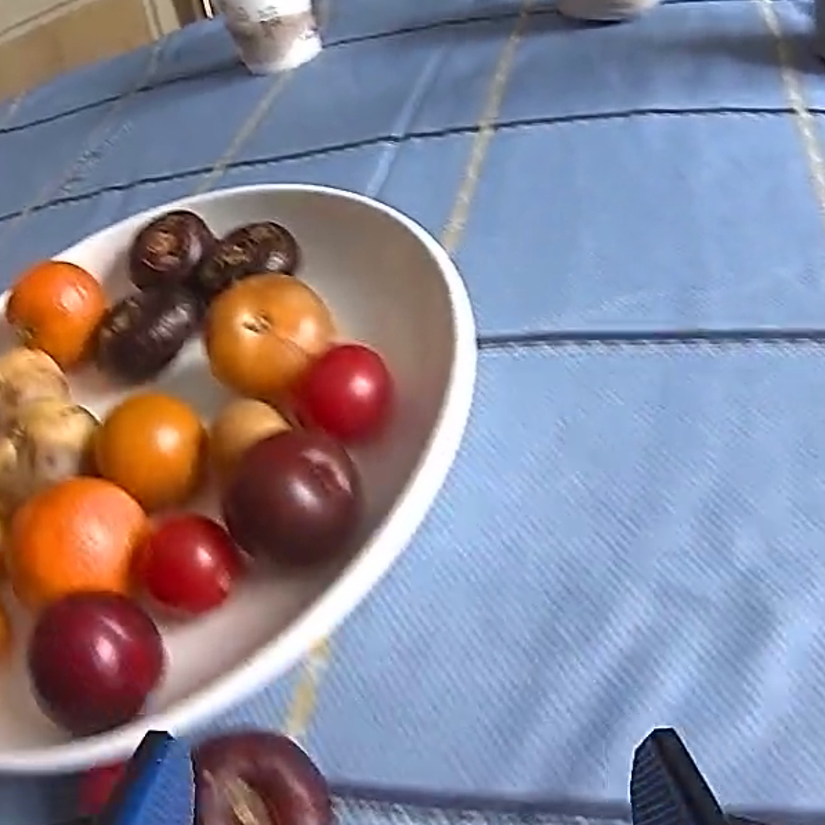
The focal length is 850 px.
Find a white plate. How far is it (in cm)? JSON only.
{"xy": [391, 288], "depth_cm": 29.8}
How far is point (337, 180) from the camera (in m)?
0.404
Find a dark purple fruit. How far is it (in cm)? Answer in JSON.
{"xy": [260, 793], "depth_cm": 20.0}
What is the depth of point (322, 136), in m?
0.440
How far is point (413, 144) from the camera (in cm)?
40.7
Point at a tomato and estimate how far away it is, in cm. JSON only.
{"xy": [344, 394], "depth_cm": 25.8}
